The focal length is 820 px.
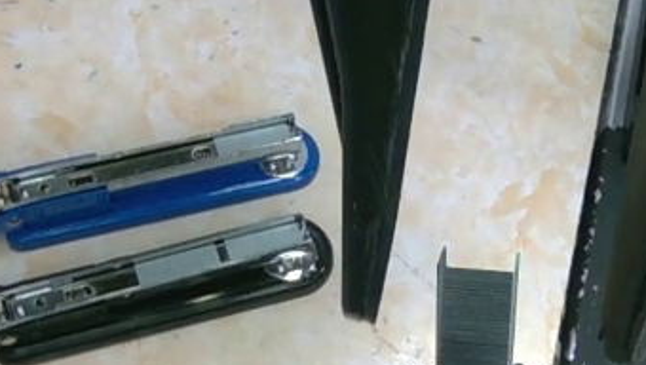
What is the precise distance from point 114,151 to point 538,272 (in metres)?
0.228

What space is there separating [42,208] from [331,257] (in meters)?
0.133

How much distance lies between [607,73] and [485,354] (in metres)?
0.417

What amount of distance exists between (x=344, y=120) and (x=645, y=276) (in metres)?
0.053

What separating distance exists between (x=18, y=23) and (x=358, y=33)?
0.388 m

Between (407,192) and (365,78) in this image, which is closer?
(365,78)

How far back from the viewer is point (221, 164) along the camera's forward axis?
421mm

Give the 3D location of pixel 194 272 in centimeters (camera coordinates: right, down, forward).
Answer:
(-5.6, 4.1, 38.4)

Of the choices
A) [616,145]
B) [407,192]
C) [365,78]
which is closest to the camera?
[365,78]

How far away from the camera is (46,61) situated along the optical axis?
455 millimetres

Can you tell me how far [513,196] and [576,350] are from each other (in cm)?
9.4

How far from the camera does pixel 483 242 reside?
444 millimetres

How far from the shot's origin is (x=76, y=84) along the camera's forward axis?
45.1cm

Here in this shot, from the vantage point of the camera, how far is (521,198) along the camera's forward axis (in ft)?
1.507

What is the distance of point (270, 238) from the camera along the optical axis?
392mm

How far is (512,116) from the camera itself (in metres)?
0.482

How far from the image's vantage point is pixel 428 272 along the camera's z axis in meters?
0.431

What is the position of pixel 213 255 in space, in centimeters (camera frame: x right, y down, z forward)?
(-4.8, 3.4, 38.8)

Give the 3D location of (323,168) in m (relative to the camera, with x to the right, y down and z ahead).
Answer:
(0.002, -0.007, 0.450)

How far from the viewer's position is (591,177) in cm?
47.5

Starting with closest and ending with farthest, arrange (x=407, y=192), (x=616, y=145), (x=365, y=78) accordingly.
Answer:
1. (x=365, y=78)
2. (x=407, y=192)
3. (x=616, y=145)

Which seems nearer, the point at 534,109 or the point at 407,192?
the point at 407,192

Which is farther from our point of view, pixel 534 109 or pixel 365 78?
pixel 534 109
